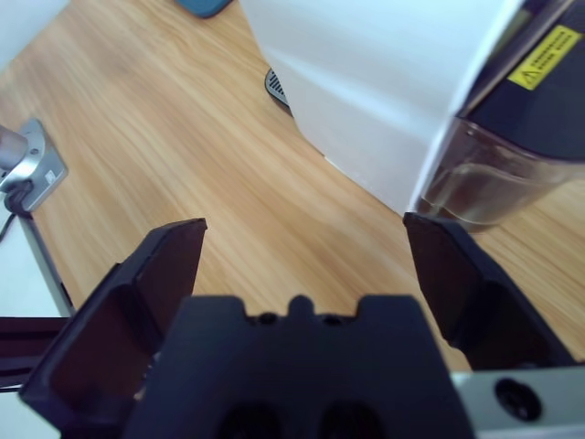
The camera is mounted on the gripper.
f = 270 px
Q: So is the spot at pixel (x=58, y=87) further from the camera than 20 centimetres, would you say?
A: yes
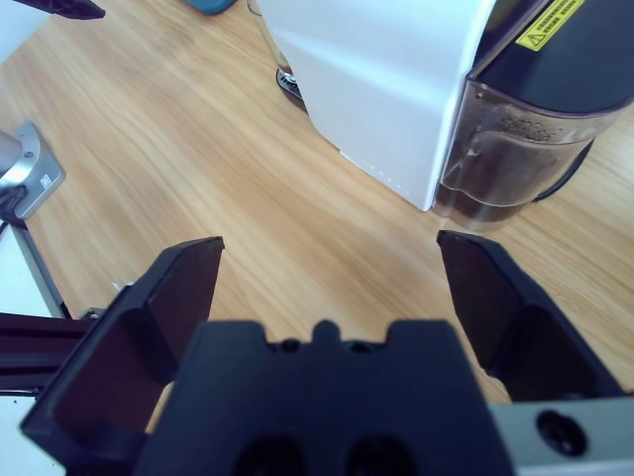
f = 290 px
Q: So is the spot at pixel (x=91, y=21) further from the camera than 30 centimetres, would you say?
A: yes
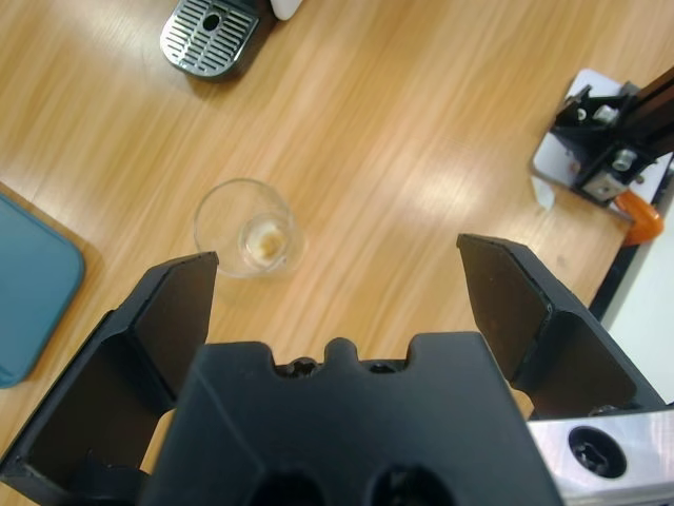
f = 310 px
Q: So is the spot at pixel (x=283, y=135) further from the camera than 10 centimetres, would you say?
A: yes
